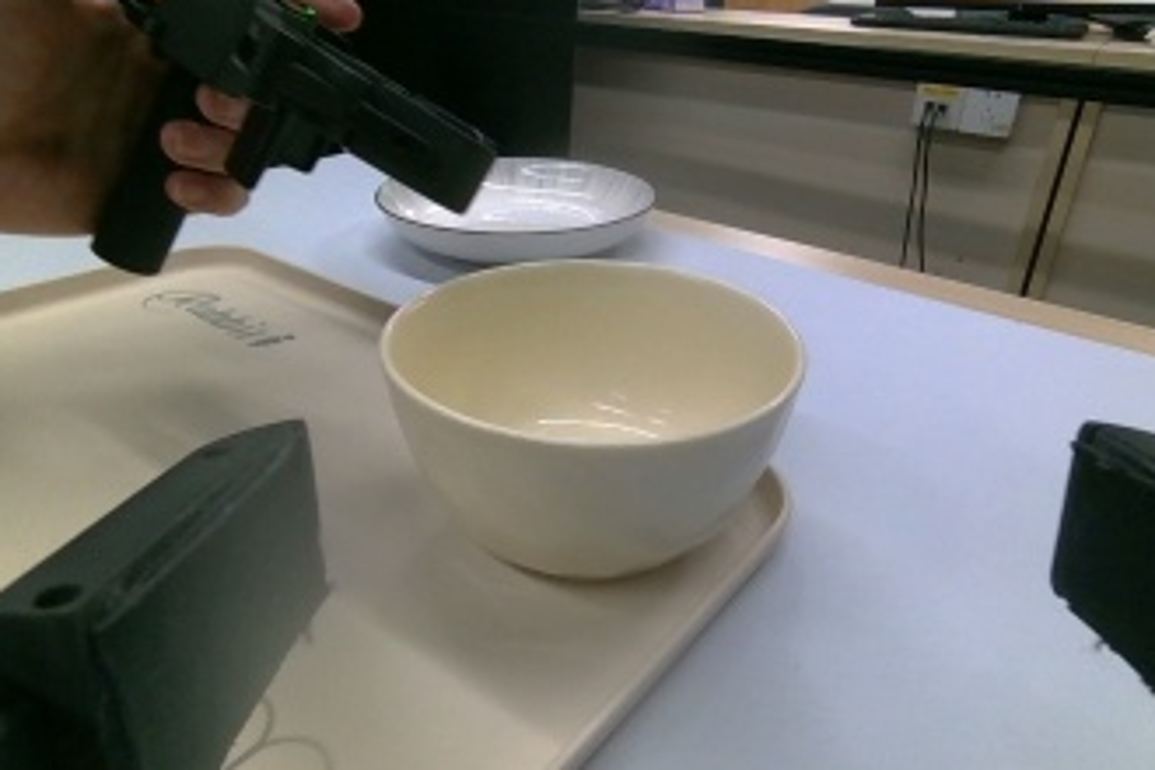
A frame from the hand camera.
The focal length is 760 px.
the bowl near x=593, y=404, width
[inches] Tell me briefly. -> The physical width of the bowl near x=593, y=404 comes out to 4.0 in.
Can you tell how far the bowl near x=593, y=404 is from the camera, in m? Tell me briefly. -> Looking through the camera, the bowl near x=593, y=404 is about 0.294 m away.
